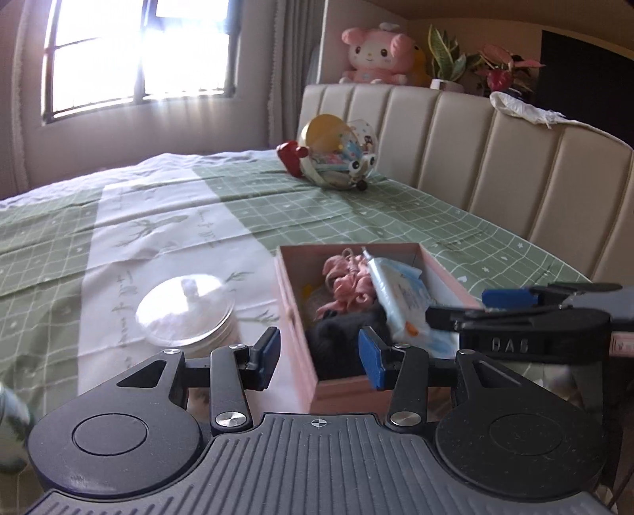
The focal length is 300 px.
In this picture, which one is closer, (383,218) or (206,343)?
(206,343)

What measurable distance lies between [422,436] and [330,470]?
0.077 ft

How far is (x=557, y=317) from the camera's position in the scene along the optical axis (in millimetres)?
117

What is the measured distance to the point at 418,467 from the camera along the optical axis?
45 millimetres

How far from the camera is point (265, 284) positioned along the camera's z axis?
1.262 feet

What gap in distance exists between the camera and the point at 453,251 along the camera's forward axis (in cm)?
50.4

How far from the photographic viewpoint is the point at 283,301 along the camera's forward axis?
0.29 meters

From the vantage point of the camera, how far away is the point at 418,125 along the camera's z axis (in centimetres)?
77.4

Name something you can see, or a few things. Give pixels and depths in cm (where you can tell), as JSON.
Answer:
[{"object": "pink soft toy", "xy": [349, 281], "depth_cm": 29.7}, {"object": "black plush", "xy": [340, 340], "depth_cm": 22.4}, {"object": "round lidded tub", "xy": [186, 312], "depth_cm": 18.6}, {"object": "clear toy ball", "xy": [337, 152]}, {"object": "padded headboard", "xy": [495, 158], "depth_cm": 60.1}, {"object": "blue-white wet wipes pack", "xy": [400, 297], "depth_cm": 26.8}]

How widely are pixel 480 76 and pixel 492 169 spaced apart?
24.61 inches

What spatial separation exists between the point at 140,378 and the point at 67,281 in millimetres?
412

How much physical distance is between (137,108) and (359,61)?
4.543ft

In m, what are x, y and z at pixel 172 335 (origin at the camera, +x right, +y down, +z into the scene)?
(-0.094, 0.047, 0.170)

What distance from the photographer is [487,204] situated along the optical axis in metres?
0.65

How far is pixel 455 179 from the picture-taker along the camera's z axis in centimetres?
71.0

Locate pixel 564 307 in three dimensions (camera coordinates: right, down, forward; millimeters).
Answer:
(148, 28, 131)

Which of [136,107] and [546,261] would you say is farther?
[136,107]

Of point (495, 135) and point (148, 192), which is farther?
point (148, 192)
